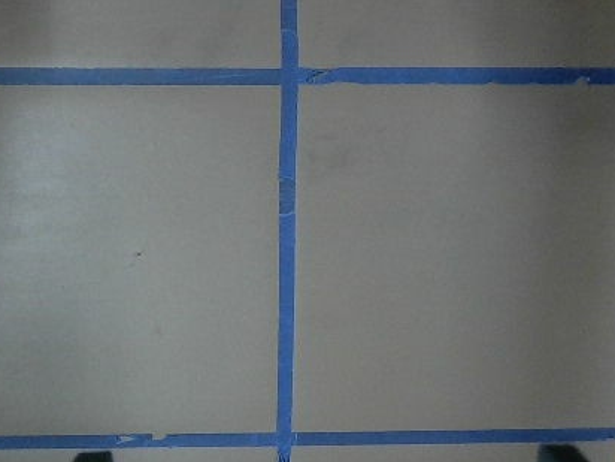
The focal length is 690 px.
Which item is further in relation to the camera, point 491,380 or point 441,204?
point 491,380

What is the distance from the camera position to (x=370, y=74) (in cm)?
41.4

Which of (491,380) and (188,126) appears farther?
(491,380)

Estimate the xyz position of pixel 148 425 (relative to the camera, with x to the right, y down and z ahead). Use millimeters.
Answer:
(-106, 129, 460)

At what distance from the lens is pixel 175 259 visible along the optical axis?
0.433m

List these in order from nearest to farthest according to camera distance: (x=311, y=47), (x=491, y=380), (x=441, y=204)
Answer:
(x=311, y=47), (x=441, y=204), (x=491, y=380)

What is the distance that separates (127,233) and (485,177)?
0.225 m

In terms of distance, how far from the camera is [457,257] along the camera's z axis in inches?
17.65

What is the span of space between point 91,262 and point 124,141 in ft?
0.261

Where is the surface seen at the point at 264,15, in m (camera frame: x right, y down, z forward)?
(-0.025, -0.125, 0.401)

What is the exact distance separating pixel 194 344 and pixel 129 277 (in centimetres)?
6.1

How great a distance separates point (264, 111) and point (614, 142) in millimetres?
216

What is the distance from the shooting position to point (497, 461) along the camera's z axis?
488mm

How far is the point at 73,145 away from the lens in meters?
0.410

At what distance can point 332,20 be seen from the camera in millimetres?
405

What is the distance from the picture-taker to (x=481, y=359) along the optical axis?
468 mm

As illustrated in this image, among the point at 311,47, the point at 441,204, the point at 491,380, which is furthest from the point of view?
the point at 491,380

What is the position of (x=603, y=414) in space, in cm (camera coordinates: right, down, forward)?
(20.1, 12.5, 48.6)

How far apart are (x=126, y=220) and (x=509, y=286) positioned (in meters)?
0.248

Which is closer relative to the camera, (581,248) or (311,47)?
(311,47)

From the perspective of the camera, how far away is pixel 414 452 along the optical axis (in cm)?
48.1

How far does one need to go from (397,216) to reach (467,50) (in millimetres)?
108

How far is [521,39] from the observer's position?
417 mm
